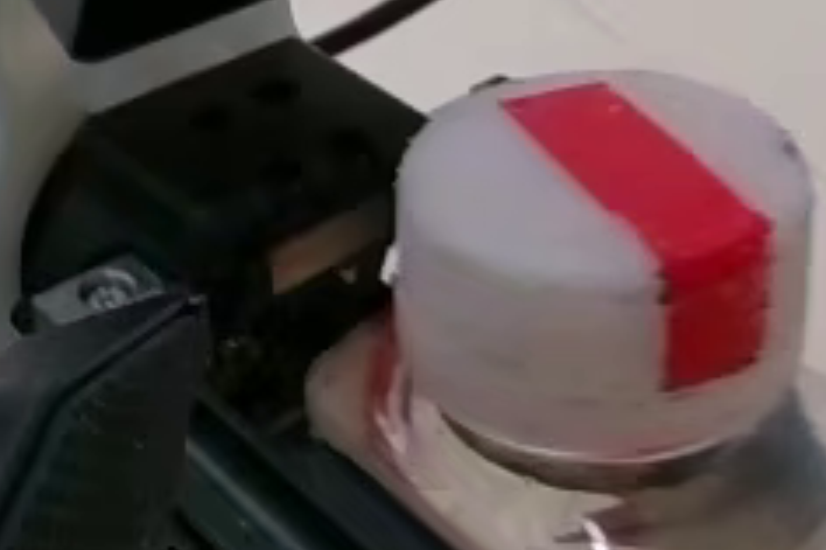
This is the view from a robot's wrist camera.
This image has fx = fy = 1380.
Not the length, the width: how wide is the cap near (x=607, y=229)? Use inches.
About 1.4 inches, judging by the image.
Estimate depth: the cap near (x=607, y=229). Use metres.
The depth is 0.112 metres.
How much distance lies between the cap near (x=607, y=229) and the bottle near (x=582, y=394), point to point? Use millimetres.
The distance is about 14 millimetres.
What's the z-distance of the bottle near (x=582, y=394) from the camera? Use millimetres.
Roughly 115 millimetres.
